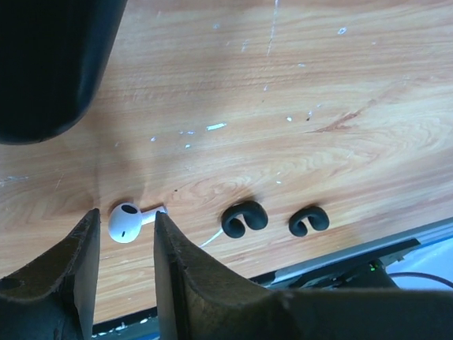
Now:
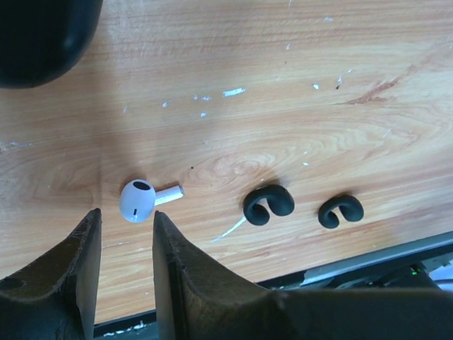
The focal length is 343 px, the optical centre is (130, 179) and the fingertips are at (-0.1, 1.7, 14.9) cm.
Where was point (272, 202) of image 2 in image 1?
[248, 217]
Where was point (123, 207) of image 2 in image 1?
[111, 228]
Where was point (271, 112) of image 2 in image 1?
[249, 141]
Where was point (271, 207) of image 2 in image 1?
[247, 221]
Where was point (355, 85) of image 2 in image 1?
[323, 117]
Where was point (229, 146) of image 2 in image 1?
[210, 171]
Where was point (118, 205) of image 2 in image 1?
[106, 226]
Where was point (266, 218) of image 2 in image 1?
[241, 230]
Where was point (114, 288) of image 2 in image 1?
[99, 296]
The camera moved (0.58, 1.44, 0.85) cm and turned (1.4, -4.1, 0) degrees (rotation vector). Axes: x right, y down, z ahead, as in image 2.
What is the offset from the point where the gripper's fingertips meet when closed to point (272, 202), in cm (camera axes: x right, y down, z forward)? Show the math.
Match in image 1: (248, 217)
Lens distortion: small
With the camera's turn undone = (248, 217) rotated by (-1.4, 4.1, 0) degrees = (277, 227)
Shift in y = 227 - 202 = 25 px
Pixels from centre = 227 - 179 = 48 px
Depth = (focal length · move down - pixels from centre · move ahead) / shift = (343 · 1.44 - 48 · 0.85) / 25 = (493.92 - 40.8) / 25 = 453.12 / 25 = 18.1 cm
Right of the camera = (x - centre x) · depth / focal length = (272 - 130) · 18.1 / 343 = 7.5 cm
Down from the camera = (y - centre y) · depth / focal length = (202 - 179) · 18.1 / 343 = 1.2 cm
Offset = (right, down, depth) - fingertips = (7.5, 1.2, 18.1) - (-0.1, 1.7, 14.9) = (7.6, -0.5, 3.2) cm
Would the fingertips close on that exact spot? no
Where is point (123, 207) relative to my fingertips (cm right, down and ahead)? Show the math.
Match in image 1: (111, 228)
Lens distortion: small
With the camera's turn undone = (111, 228) rotated by (-1.4, 4.1, 0) degrees = (136, 237)
Shift in y = 237 - 207 = 30 px
Pixels from centre = 237 - 179 = 58 px
Depth = (focal length · move down - pixels from centre · move ahead) / shift = (343 · 1.44 - 58 · 0.85) / 30 = (493.92 - 49.3) / 30 = 444.62 / 30 = 14.8 cm
Right of the camera = (x - centre x) · depth / focal length = (123 - 130) · 14.8 / 343 = -0.3 cm
Down from the camera = (y - centre y) · depth / focal length = (207 - 179) · 14.8 / 343 = 1.2 cm
Offset = (right, down, depth) - fingertips = (-0.3, 1.2, 14.8) - (-0.1, 1.7, 14.9) = (-0.2, -0.5, -0.1) cm
Would the fingertips close on that exact spot? yes
